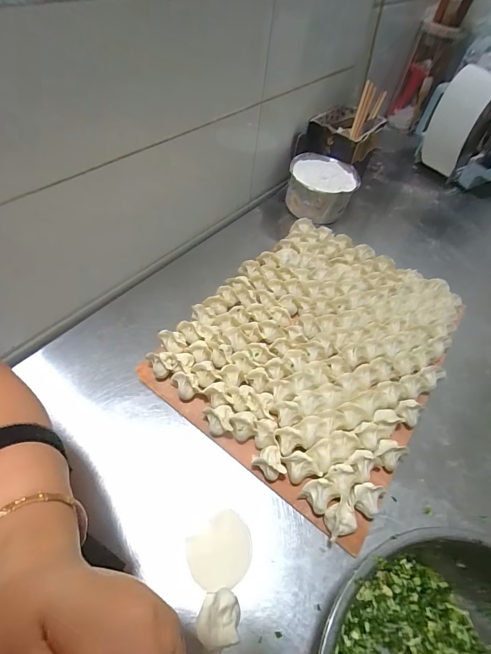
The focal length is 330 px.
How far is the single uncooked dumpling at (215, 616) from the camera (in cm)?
31.5
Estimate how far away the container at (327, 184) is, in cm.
72.8
